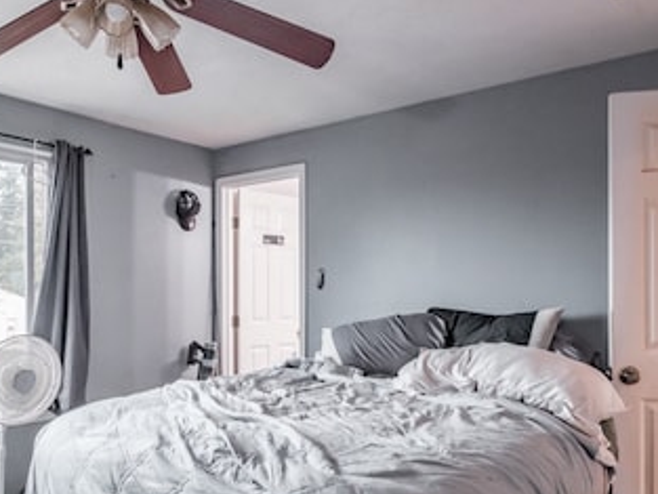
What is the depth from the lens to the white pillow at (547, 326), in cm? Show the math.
Edge pixels: (551, 307), (539, 349)
Actual size across the view: about 20.9 cm
Size in pixels = sqrt((551 - 539)^2 + (349 - 307)^2) = 44 px
Focal length: about 620 px
Depth = focal length * actual size / size in pixels = 620 * 20.9 / 44 = 294.5 cm
